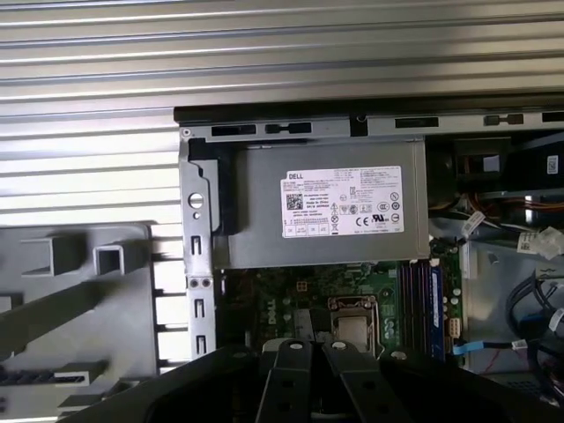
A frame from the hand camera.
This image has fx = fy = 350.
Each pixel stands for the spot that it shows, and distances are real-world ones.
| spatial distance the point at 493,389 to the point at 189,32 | 40.2 cm. |
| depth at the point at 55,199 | 37.8 cm. |
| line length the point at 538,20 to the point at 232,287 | 42.9 cm. |
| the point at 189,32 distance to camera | 37.1 cm. |
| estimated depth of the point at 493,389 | 8.8 cm. |
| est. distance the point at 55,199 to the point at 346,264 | 32.5 cm. |
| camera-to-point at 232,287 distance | 35.9 cm. |
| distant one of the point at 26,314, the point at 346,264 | The point at 346,264. |
